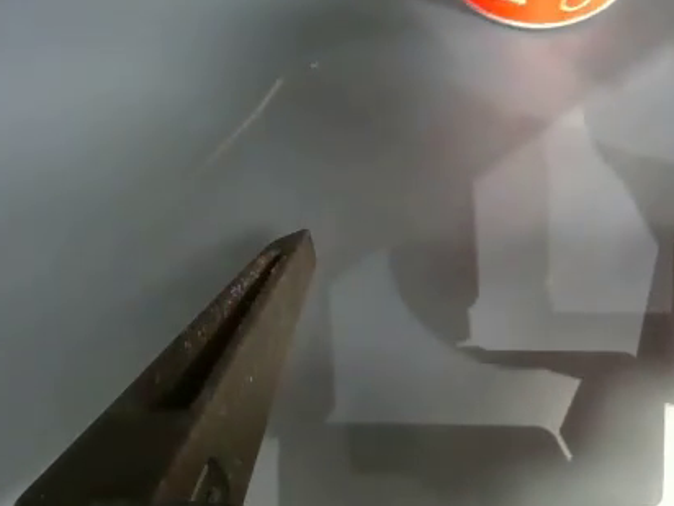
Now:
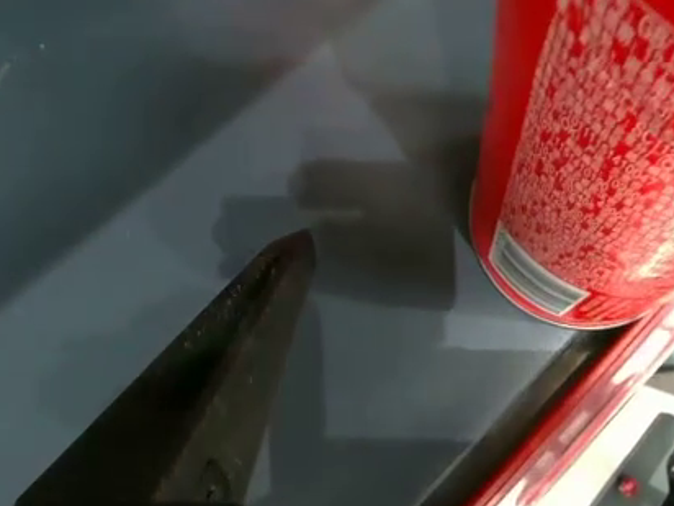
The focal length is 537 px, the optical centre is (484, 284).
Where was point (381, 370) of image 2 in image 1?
[634, 452]
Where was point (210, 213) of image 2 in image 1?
[463, 260]
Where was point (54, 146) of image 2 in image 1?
[311, 170]
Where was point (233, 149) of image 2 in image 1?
[489, 195]
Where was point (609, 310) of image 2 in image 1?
out of view
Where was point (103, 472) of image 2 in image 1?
on the gripper
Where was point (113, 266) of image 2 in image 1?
[363, 302]
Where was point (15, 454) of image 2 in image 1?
[258, 489]
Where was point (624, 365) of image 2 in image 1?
out of view
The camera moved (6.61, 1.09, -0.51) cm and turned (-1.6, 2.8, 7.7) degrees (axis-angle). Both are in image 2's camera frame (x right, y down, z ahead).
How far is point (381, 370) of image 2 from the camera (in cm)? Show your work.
Same point in image 1: (634, 452)
Lens distortion: small
With the camera's turn undone = (634, 452) rotated by (1.6, -2.8, -7.7) degrees = (625, 414)
Parallax in x = 625 − 381 = 244 px
Pixels from centre = 625 − 484 = 141 px
Depth = (focal length × move right − pixels from centre × move ahead) ÷ parallax = (537 × 6.61 − 141 × (-0.51)) ÷ 244 = (3549.57 − (-71.91)) ÷ 244 = 3621.48 ÷ 244 = 14.8 cm
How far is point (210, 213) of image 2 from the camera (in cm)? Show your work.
Same point in image 1: (463, 260)
Lens distortion: small
With the camera's turn undone = (463, 260) rotated by (1.6, -2.8, -7.7) degrees = (433, 250)
Parallax in x = 433 − 210 = 223 px
Pixels from centre = 433 − 484 = -51 px
Depth = (focal length × move right − pixels from centre × move ahead) ÷ parallax = (537 × 6.61 − (-51) × (-0.51)) ÷ 223 = (3549.57 − 26.01) ÷ 223 = 3523.56 ÷ 223 = 15.8 cm
